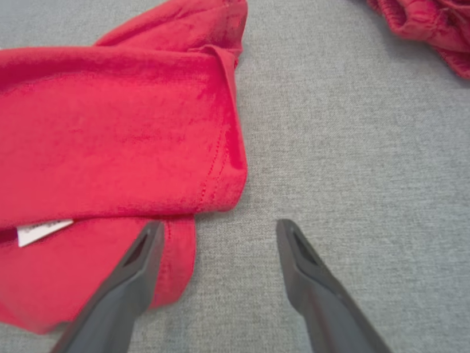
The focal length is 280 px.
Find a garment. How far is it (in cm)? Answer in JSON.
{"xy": [44, 143], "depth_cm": 13.2}
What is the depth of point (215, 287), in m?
0.130
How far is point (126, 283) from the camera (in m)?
0.078
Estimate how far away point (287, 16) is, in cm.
20.7
